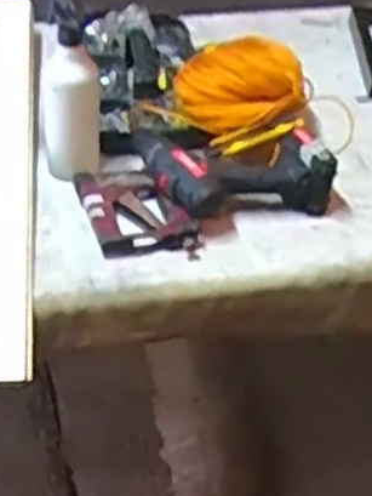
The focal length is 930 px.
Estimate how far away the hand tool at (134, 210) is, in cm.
117.6
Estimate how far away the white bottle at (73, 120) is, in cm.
118.7
